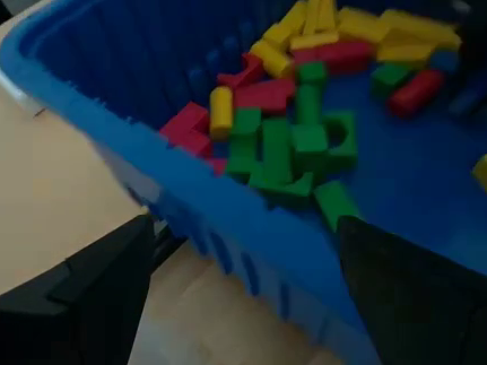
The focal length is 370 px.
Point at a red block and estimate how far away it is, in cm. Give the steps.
Pixel: (415, 95)
Edge pixels: (393, 112), (442, 73)
Size in the image = sqrt((442 - 393)^2 + (112 - 73)^2) = 63 px
Actual size: about 6.9 cm
Distance from the camera = focal length * actual size / size in the image = 370 * 6.9 / 63 = 40.5 cm
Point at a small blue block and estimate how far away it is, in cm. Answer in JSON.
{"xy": [445, 59], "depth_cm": 41.7}
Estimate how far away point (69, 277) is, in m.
0.067
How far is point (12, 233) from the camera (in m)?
0.471
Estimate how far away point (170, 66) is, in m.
0.418
